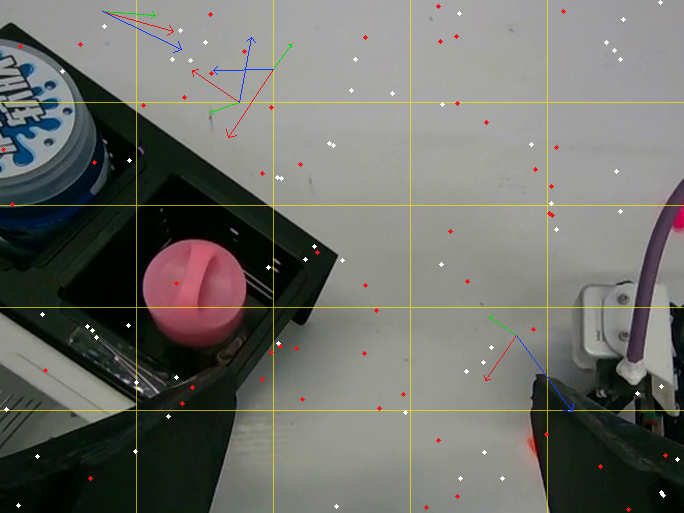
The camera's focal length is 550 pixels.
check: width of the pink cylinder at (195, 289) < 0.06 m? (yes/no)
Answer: yes
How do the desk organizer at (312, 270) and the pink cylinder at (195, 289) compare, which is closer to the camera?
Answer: the pink cylinder
